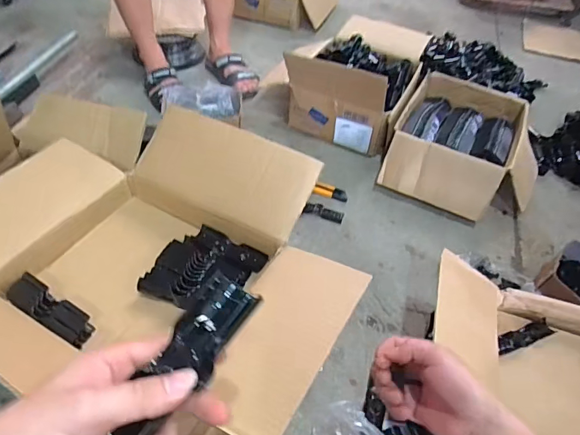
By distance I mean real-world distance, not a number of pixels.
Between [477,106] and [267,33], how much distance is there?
2.717 feet

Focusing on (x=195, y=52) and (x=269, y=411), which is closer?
(x=269, y=411)

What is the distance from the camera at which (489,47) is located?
1.587 m

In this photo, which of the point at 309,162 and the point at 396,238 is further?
the point at 396,238

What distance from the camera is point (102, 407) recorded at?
233 millimetres

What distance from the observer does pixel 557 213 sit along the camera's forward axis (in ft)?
3.730

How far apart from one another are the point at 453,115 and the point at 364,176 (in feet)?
1.156

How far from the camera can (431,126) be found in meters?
1.196

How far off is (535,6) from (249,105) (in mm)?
1465

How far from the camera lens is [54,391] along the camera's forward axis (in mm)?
230

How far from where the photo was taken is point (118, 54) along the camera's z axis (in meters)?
1.530

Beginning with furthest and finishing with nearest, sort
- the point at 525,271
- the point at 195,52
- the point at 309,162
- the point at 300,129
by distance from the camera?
the point at 195,52 > the point at 300,129 > the point at 525,271 > the point at 309,162

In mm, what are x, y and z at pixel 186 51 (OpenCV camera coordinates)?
(-355, -568, 1490)

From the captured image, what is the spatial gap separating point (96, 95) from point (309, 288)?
3.865 ft

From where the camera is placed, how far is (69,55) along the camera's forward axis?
143.6 cm

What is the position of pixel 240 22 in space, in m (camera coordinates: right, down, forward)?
(-0.193, -0.766, 1.717)

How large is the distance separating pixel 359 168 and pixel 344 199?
134mm

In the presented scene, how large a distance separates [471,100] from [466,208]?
0.417 meters

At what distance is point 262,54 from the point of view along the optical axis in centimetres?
151.3

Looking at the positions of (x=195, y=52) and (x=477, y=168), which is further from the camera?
(x=195, y=52)

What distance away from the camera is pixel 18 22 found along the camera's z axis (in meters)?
1.644

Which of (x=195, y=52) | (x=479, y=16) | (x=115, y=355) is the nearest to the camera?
(x=115, y=355)

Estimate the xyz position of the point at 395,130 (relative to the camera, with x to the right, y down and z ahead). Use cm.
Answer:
(26.7, -22.0, 110.2)
